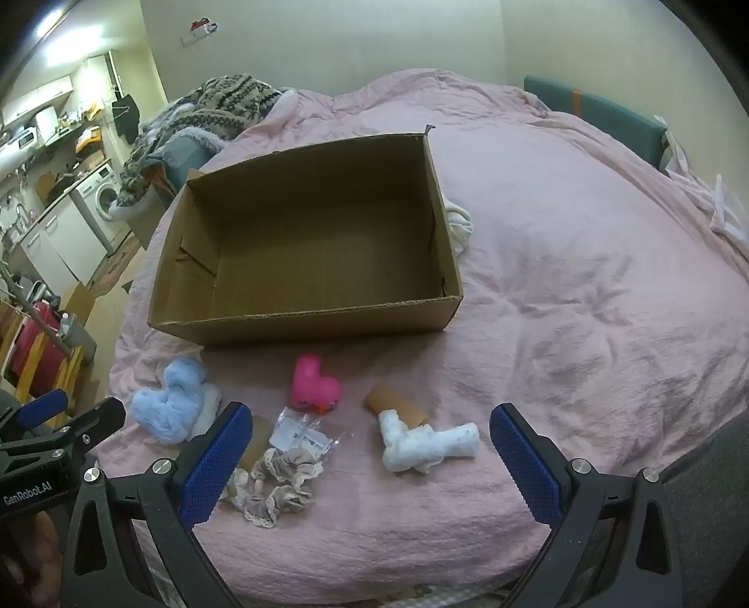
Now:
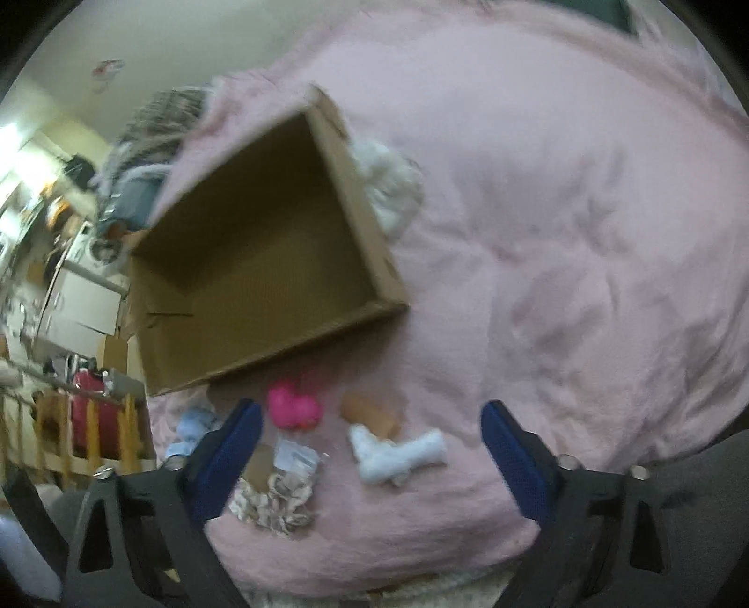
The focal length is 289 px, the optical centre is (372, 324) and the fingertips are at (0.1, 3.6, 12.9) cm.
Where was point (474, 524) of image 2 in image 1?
[496, 520]
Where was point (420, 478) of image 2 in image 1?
[447, 469]
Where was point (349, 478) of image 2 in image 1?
[360, 468]
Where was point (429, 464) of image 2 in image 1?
[460, 455]
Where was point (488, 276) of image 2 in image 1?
[516, 321]
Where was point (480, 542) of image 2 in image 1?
[493, 544]
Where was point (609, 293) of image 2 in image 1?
[609, 350]
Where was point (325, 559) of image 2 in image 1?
[318, 553]
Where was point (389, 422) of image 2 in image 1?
[419, 415]
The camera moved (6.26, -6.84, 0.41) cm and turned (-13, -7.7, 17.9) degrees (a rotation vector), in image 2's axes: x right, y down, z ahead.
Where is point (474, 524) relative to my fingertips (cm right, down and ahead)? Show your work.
Match in image 1: (496, 520)
Lens distortion: too large to triangulate
Estimated depth ≈ 14.1 cm
Right of the camera ≈ 6.4 cm
Down from the camera ≈ 12.6 cm
From the fingertips = (right, down, depth) - fingertips = (6.4, 12.6, 14.1) - (0.1, 3.6, 12.9) = (6.3, 9.0, 1.2) cm
Between the fingers? no
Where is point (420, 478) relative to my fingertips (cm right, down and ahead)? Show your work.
Match in image 1: (447, 469)
Lens distortion: large, but it has little effect on this depth
With the camera's turn undone = (447, 469) rotated by (13, 7.7, -17.9) degrees = (513, 366)
Shift in y = 366 - 478 = -112 px
Pixels from centre = 366 - 324 = 42 px
Depth = (focal length * move down - pixels from centre * move ahead) / shift = (289 * (-6.84) - 42 * 0.41) / (-112) = (-1976.76 - 17.22) / (-112) = -1993.98 / (-112) = 17.8 cm
Right of the camera ≈ 3.3 cm
Down from the camera ≈ 10.6 cm
From the fingertips = (right, down, depth) - fingertips = (3.3, 10.6, 17.8) - (0.1, 3.6, 12.9) = (3.2, 7.0, 4.9) cm
Between the fingers? no
